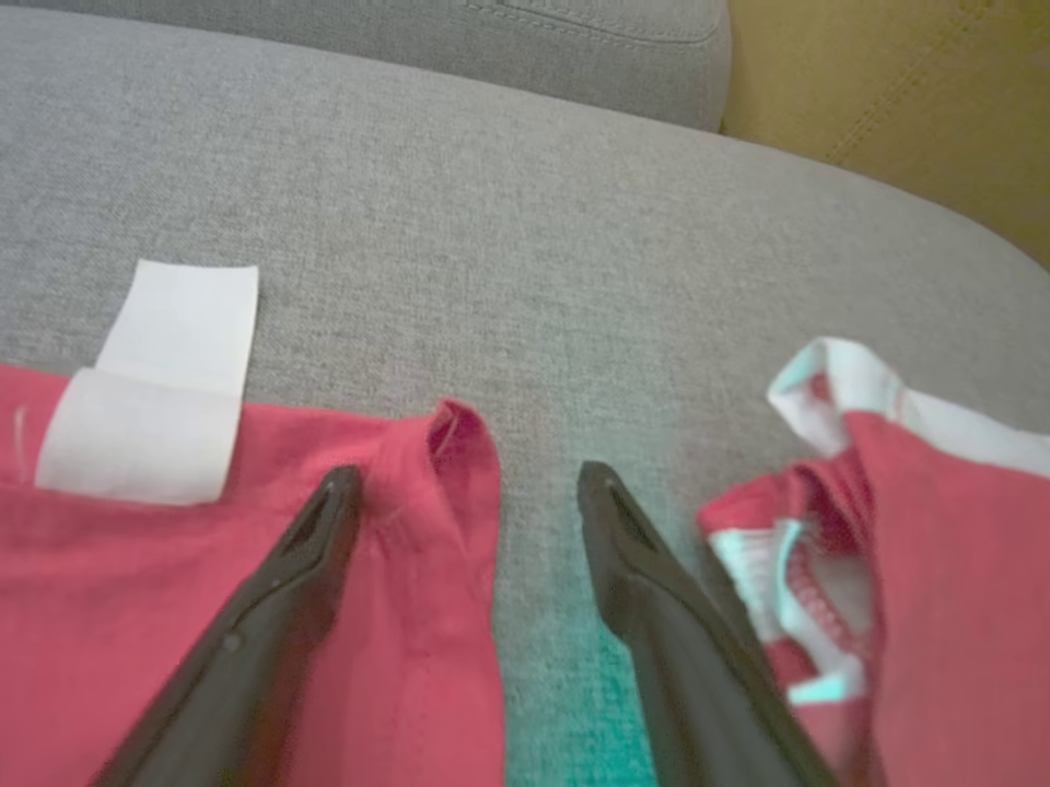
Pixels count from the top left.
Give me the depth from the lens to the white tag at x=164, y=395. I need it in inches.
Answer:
Roughly 3.8 inches
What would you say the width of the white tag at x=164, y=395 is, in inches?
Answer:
Roughly 1.1 inches
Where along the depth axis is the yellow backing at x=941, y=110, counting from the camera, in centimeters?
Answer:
Roughly 28.1 centimeters
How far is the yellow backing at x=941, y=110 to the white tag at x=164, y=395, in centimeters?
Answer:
Roughly 40.5 centimeters
